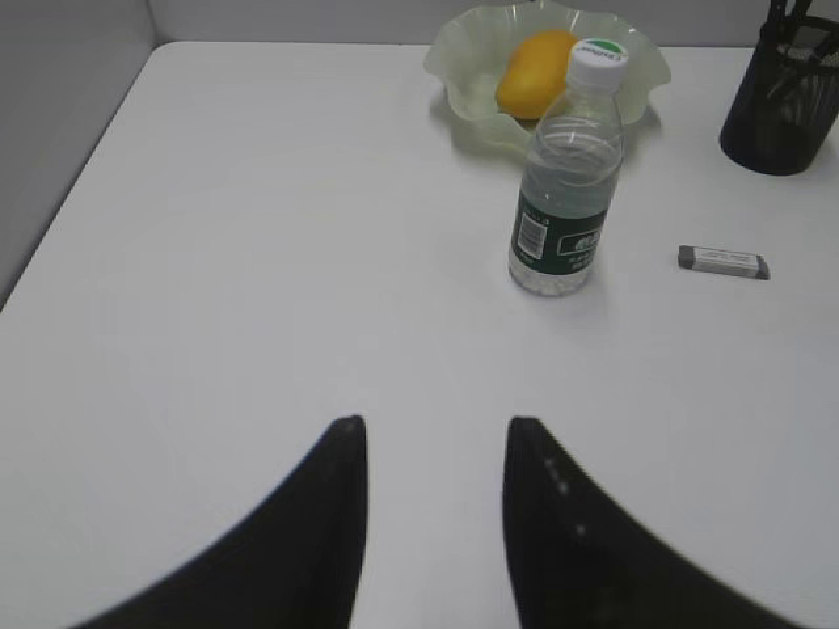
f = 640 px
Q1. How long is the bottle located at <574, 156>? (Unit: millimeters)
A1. 171 millimeters

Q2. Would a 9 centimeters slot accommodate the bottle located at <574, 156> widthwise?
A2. yep

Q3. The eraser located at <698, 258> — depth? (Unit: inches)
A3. 18.4 inches

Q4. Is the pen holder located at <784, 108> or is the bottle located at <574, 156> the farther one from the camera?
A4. the pen holder

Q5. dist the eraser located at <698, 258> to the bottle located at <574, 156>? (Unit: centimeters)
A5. 15.5 centimeters

